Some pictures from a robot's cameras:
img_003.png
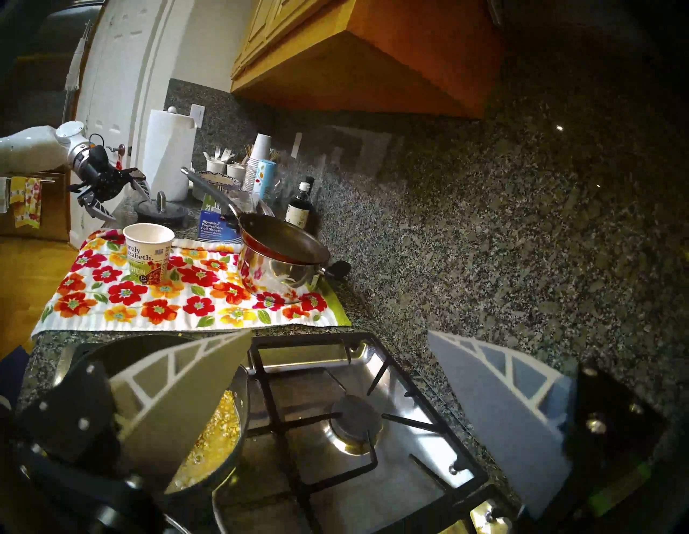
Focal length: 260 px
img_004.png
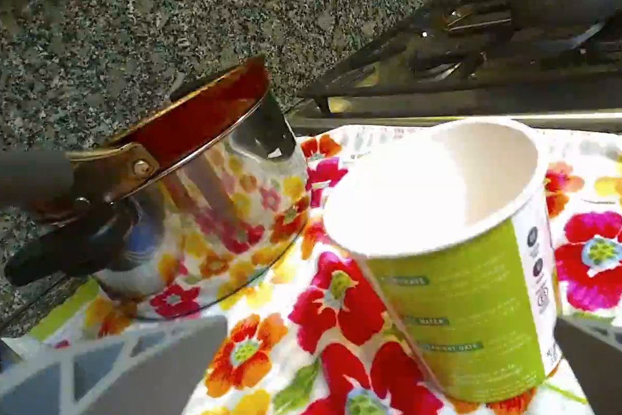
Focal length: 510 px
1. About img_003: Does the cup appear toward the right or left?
left
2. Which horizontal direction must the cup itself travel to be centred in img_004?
left
